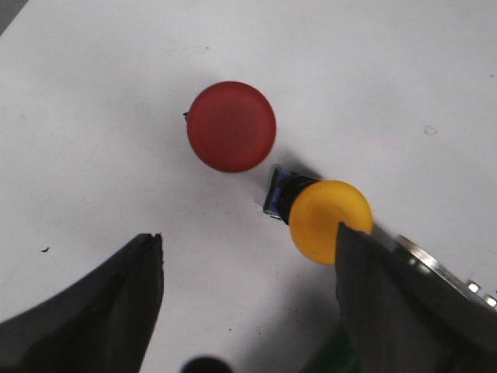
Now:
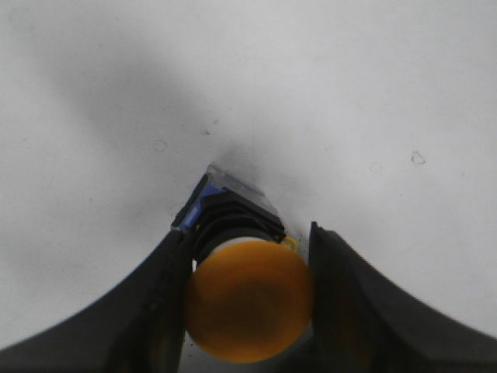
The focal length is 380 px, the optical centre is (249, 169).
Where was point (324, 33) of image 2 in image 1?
[332, 62]
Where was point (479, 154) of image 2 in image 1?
[482, 115]
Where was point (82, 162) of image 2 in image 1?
[195, 188]
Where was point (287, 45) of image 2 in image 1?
[308, 78]
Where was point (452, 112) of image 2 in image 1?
[447, 90]
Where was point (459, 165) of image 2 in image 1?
[467, 127]
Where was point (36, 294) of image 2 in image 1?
[183, 285]
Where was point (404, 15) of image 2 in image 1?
[386, 34]
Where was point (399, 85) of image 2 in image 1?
[398, 82]
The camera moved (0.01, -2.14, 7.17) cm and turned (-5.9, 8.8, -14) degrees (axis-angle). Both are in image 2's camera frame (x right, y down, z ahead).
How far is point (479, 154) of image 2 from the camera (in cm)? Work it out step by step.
Same point in image 1: (482, 115)
Lens distortion: small
Corrected for the turn = (482, 115) rotated by (5.9, -8.8, 14) degrees = (421, 128)
Disparity in x = 421 - 479 = -58 px
Pixels from centre = 421 - 249 = 172 px
Depth = (focal length × move right - pixels from centre × move ahead) / disparity = (380 × 0.01 - 172 × 7.17) / (-58) = (3.8 - 1233.24) / (-58) = -1229.44 / (-58) = 21.2 cm
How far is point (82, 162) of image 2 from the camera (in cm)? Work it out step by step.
Same point in image 1: (195, 188)
Lens distortion: small
Corrected for the turn = (195, 188) rotated by (5.9, -8.8, 14) degrees = (136, 128)
Disparity in x = 136 - 82 = 54 px
Pixels from centre = 136 - 249 = -113 px
Depth = (focal length × move right - pixels from centre × move ahead) / disparity = (380 × 0.01 - (-113) × 7.17) / 54 = (3.8 - (-810.21)) / 54 = 814.01 / 54 = 15.1 cm
